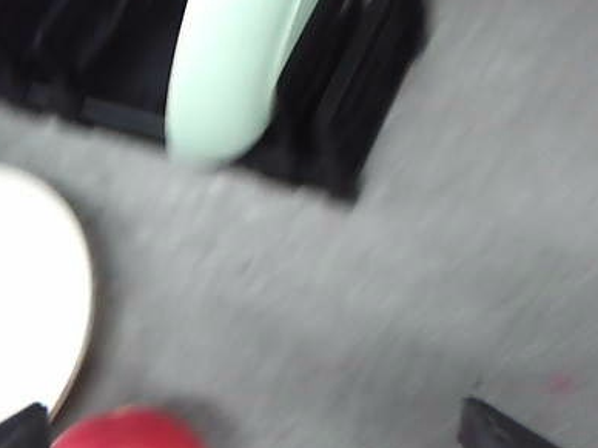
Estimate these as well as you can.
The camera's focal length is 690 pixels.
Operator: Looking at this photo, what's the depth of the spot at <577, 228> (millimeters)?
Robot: 342 mm.
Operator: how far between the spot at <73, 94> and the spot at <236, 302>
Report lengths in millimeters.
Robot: 166 mm.
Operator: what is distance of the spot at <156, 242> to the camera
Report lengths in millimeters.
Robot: 386 mm.
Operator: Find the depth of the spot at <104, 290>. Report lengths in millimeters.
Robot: 379 mm.
